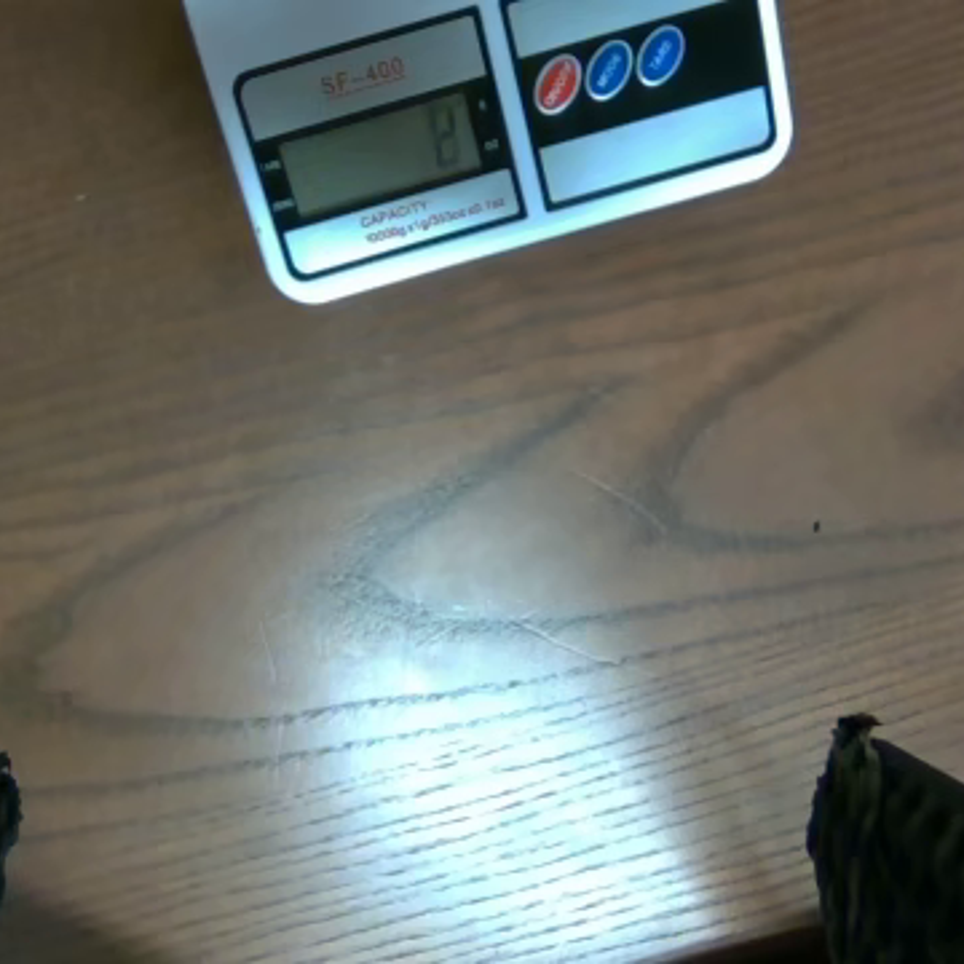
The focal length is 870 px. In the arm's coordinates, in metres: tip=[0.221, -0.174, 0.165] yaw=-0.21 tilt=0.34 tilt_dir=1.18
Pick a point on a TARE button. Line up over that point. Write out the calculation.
TARE button: at (668, 44)
Spot straight below the gripper: (382, 522)
Error right in the image ≈ 0.075 m
Error up in the image ≈ 0.134 m
Image right, in the arm's axes = (cos(yaw), sin(yaw)) = (cos(-0.21), sin(-0.21)) = (0.978, -0.208)
Image up, in the arm's axes = (-sin(yaw), cos(yaw)) = (0.208, 0.978)
Move = error right × image right + error up × image up = 0.075 × (0.978, -0.208) + 0.134 × (0.208, 0.978) = (0.101, 0.115) m
Goal = tip + move = (0.221, -0.174) + (0.101, 0.115) = (0.322, -0.059) m
Distance to move = √(0.101² + 0.115²) = 0.153 m
Already lined up (within 0.02 m)? 0.153 ≥ 0.02, so no
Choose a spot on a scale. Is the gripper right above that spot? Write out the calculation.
Scale: at (453, 129)
Spot straight below the gripper: (382, 522)
Error right in the image ≈ 0.017 m
Error up in the image ≈ 0.111 m
Image right, in the arm's axes = (cos(yaw), sin(yaw)) = (cos(-0.21), sin(-0.21)) = (0.978, -0.208)
Image up, in the arm's axes = (-sin(yaw), cos(yaw)) = (0.208, 0.978)
Move = error right × image right + error up × image up = 0.017 × (0.978, -0.208) + 0.111 × (0.208, 0.978) = (0.040, 0.105) m
Goal = tip + move = (0.221, -0.174) + (0.040, 0.105) = (0.261, -0.069) m
Distance to move = √(0.040² + 0.105²) = 0.112 m
Lined up (within 0.02 m)? 0.112 ≥ 0.02, so no
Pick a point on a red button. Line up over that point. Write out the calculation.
Red button: at (560, 76)
Spot straight below the gripper: (382, 522)
Error right in the image ≈ 0.046 m
Error up in the image ≈ 0.125 m
Image right, in the arm's axes = (cos(yaw), sin(yaw)) = (cos(-0.21), sin(-0.21)) = (0.978, -0.208)
Image up, in the arm's axes = (-sin(yaw), cos(yaw)) = (0.208, 0.978)
Move = error right × image right + error up × image up = 0.046 × (0.978, -0.208) + 0.125 × (0.208, 0.978) = (0.071, 0.113) m
Goal = tip + move = (0.221, -0.174) + (0.071, 0.113) = (0.292, -0.061) m
Distance to move = √(0.071² + 0.113²) = 0.133 m
Already lined up (within 0.02 m)? 0.133 ≥ 0.02, so no
